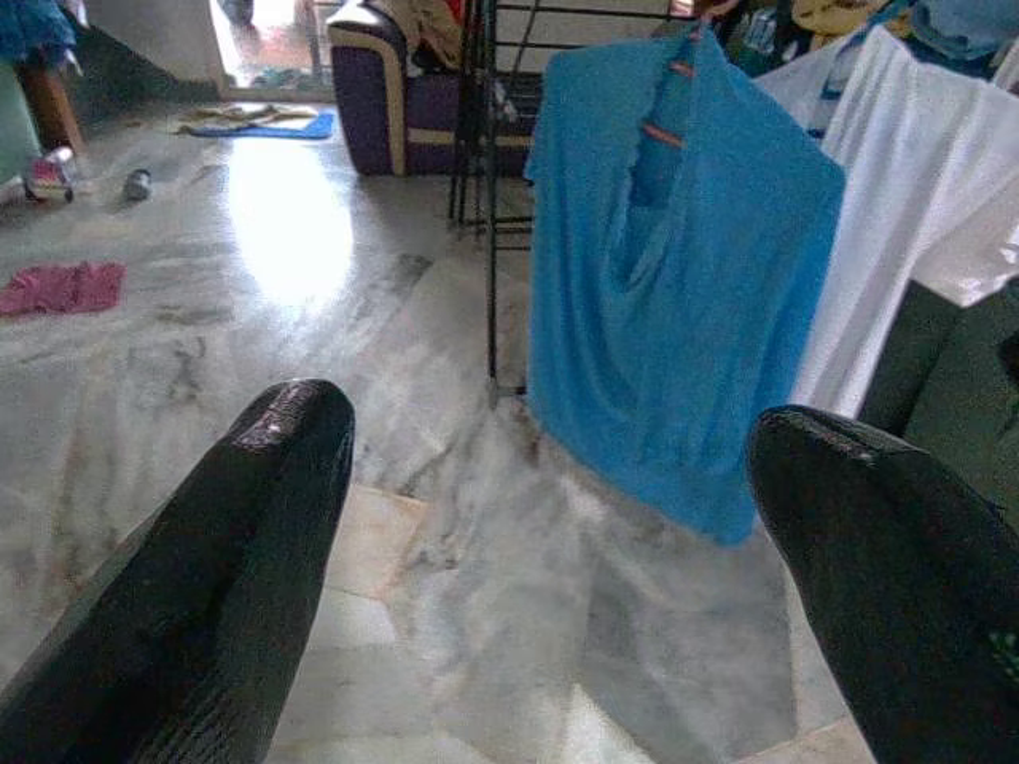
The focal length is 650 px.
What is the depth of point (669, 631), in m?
0.949
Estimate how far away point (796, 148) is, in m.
0.629
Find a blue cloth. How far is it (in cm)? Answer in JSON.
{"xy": [680, 263], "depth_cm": 75.1}
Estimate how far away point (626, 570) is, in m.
1.027
